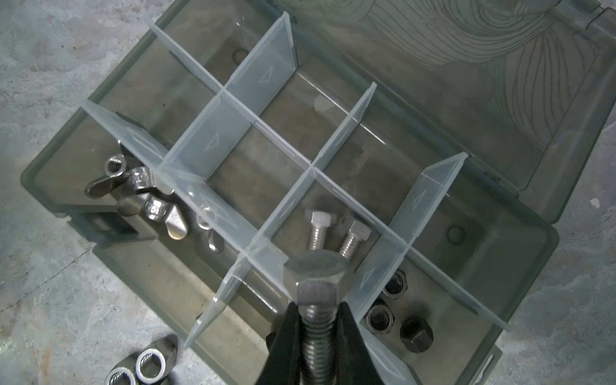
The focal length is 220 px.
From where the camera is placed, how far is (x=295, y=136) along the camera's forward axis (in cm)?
19.1

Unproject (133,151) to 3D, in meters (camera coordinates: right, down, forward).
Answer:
(-0.107, -0.024, 0.138)

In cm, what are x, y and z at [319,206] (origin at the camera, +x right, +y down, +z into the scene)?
(1.0, 1.1, 18.5)

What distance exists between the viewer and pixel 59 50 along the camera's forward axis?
8.40 inches

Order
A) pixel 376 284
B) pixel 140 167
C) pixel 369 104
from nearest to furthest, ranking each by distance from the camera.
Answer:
pixel 376 284 < pixel 369 104 < pixel 140 167

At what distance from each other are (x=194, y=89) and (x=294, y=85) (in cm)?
9.0

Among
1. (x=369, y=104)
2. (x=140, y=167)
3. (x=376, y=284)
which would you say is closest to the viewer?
(x=376, y=284)

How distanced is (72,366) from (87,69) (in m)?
0.241

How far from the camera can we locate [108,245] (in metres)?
0.149

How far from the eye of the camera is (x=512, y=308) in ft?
0.417

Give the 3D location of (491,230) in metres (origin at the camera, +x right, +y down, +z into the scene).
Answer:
(0.152, 0.029, 0.175)

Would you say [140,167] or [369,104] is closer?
[369,104]

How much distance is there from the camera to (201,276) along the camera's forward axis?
187 millimetres

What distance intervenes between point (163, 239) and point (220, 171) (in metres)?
0.071

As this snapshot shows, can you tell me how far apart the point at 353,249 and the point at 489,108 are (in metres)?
0.168

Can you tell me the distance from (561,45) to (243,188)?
0.311m

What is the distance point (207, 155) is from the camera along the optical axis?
0.169m

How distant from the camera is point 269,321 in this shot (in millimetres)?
180

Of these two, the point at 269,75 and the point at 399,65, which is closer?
the point at 269,75

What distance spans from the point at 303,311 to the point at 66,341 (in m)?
0.239

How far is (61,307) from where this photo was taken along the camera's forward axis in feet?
0.631

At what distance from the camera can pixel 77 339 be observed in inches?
7.46
